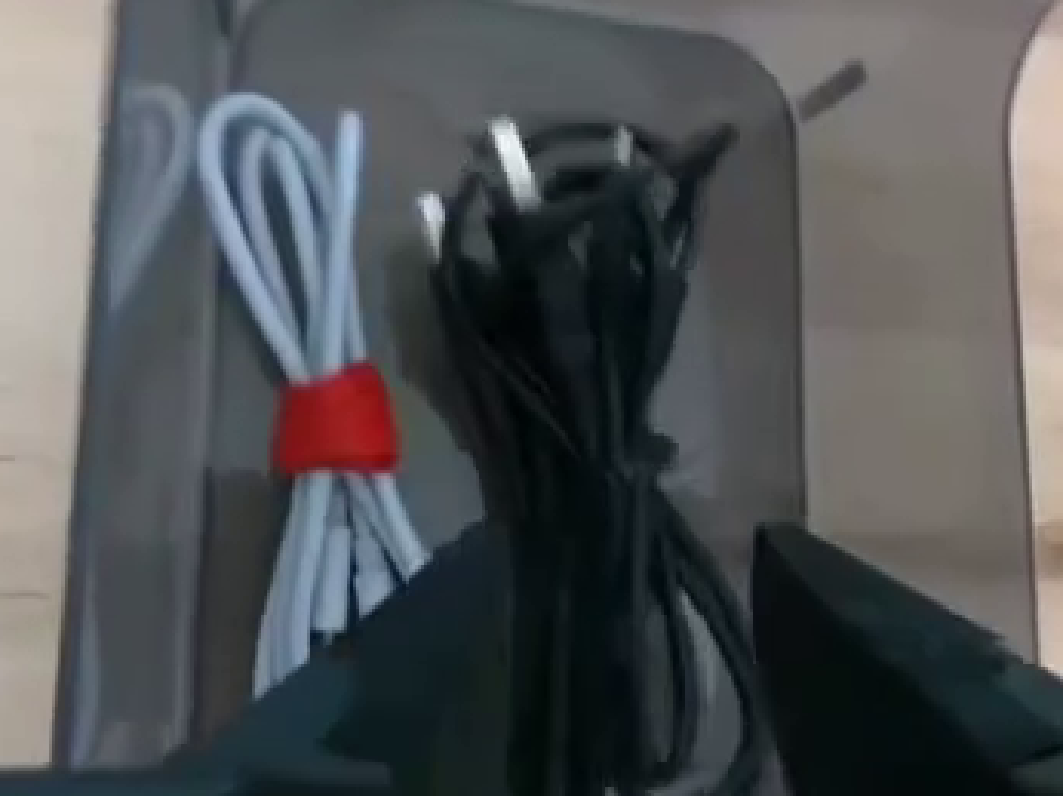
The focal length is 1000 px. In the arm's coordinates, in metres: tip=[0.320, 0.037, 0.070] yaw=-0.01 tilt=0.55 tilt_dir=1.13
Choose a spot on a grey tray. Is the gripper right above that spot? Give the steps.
Grey tray: pixel (923, 228)
Going straight down, the gripper lands at: (526, 545)
Gap right in the image ≈ 0.101 m
Gap up in the image ≈ 0.072 m
Image right, in the arm's axes = (cos(yaw), sin(yaw)) = (cos(-0.01), sin(-0.01)) = (1.000, -0.010)
Image up, in the arm's axes = (-sin(yaw), cos(yaw)) = (0.010, 1.000)
Move = gap right · image right + gap up · image up = 0.101 · (1.000, -0.010) + 0.072 · (0.010, 1.000) = (0.102, 0.071) m
New position = tip + move = (0.320, 0.037) + (0.102, 0.071) = (0.422, 0.108) m
Distance to move = √(0.102² + 0.071²) = 0.124 m
Lined up (within 0.02 m)? 0.124 ≥ 0.02, so no
